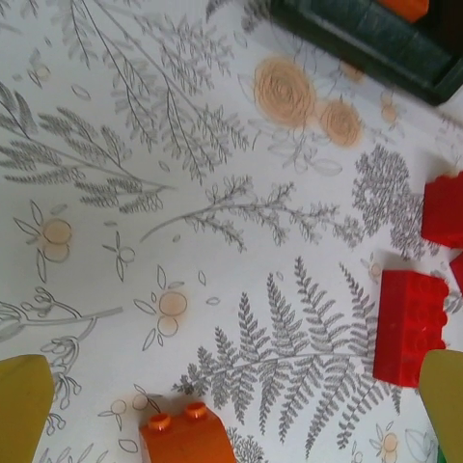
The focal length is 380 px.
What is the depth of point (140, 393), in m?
0.160
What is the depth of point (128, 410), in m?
0.158
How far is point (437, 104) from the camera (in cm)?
22.1
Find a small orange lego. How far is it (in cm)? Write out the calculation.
Location: (186, 439)
Edge pixels: (140, 432), (226, 432)
Apparent size = 226 - 140 = 86 px
Real size ~ 3.5 cm
Depth = focal length * real size / apparent size = 380 * 3.5 / 86 = 15.5 cm
